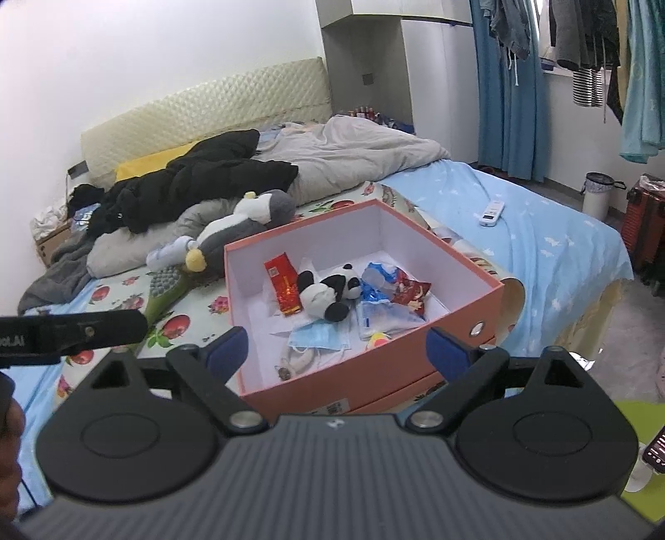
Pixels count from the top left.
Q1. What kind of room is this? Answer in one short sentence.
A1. It is a bedroom with an unmade bed.

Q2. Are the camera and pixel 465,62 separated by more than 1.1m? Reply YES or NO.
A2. YES

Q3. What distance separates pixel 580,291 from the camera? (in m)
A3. approximately 0.466m

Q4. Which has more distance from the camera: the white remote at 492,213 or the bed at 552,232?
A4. the white remote

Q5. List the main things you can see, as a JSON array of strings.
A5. ["bed", "padded headboard", "pink box", "black and white plush", "red packet", "blue face mask", "penguin-like plush", "grey blanket", "black clothing", "yellow pillow", "white remote", "blue curtain", "hanging clothes", "trash bin", "red suitcase", "black gripper"]

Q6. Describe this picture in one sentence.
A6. A black gripper with blue-tipped fingers is in front of an open pink box holding a panda plush, snack packets and a face mask, on a messy bed in a bedroom.

